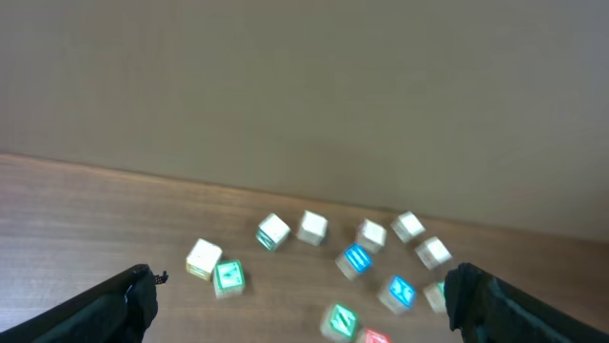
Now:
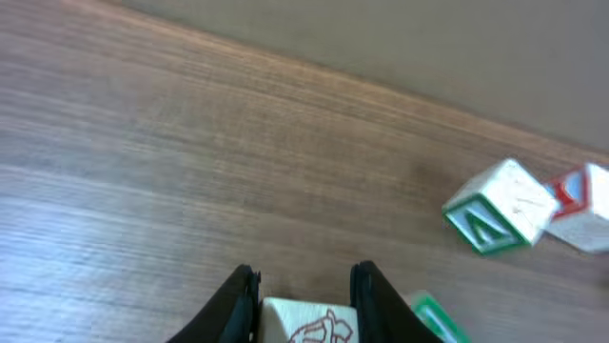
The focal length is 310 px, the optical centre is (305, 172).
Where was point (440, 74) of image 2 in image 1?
[256, 183]
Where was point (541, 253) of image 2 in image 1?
[298, 248]
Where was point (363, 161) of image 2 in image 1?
[224, 222]
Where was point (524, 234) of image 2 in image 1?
[274, 241]
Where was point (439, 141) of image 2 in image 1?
[259, 209]
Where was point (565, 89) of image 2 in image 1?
[304, 183]
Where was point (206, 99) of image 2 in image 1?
[159, 206]
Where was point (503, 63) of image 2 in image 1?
[276, 177]
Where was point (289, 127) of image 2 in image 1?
[194, 213]
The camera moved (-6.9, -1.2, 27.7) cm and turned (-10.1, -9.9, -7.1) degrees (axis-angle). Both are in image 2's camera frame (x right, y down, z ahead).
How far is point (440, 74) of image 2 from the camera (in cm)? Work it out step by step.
In image 1: (256, 183)
Lens distortion: small
Corrected for the turn = (256, 183) rotated by (10.1, 9.9, 7.1) degrees = (312, 125)
Disparity in x = 312 - 440 = -128 px
Pixels from centre = 312 - 305 = 7 px
Depth = (focal length · move right - pixels from centre · move ahead) / disparity = (310 · (-6.9) - 7 · 27.7) / (-128) = (-2139 - 193.9) / (-128) = -2332.9 / (-128) = 18.2 cm
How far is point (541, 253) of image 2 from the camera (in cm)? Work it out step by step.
In image 1: (298, 248)
Lens distortion: small
Corrected for the turn = (298, 248) rotated by (10.1, 9.9, 7.1) degrees = (346, 194)
Disparity in x = 346 - 541 = -195 px
Pixels from centre = 346 - 305 = 41 px
Depth = (focal length · move right - pixels from centre · move ahead) / disparity = (310 · (-6.9) - 41 · 27.7) / (-195) = (-2139 - 1135.7) / (-195) = -3274.7 / (-195) = 16.8 cm
